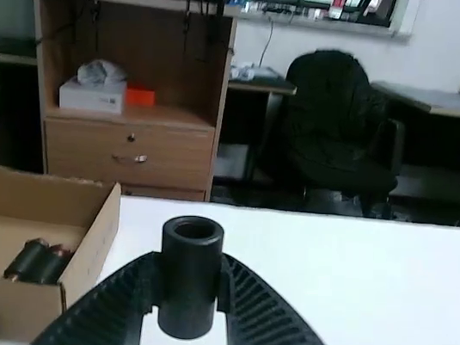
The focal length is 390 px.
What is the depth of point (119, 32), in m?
1.325
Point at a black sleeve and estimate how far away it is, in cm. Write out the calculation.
Location: (192, 257)
Edges: (185, 339), (194, 216)
Span in the image = sqrt((194 - 185)**2 + (339 - 216)**2) = 123 px
Actual span ~ 4.2 cm
Distance = focal length * actual span / span in the image = 390 * 4.2 / 123 = 13.3 cm
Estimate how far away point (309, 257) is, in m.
0.371
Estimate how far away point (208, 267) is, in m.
0.125
